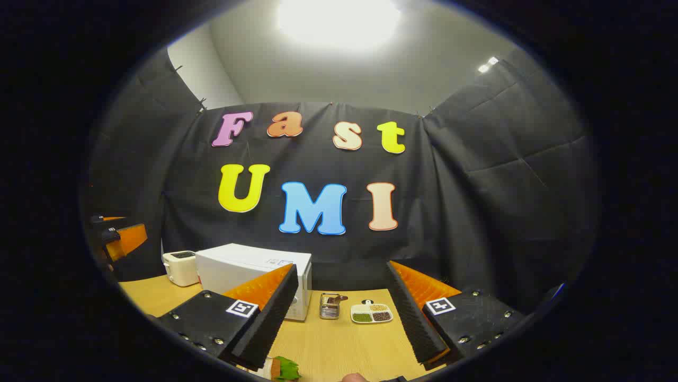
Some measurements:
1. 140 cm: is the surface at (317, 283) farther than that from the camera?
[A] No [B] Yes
A
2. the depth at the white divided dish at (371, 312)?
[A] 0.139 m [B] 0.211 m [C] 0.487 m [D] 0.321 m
C
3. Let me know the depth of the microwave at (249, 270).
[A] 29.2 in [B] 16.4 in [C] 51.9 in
B
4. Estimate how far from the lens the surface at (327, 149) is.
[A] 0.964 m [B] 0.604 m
A
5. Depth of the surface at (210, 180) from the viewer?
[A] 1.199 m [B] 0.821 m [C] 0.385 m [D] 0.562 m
B
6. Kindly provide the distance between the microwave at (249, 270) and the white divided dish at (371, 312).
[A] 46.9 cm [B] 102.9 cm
A
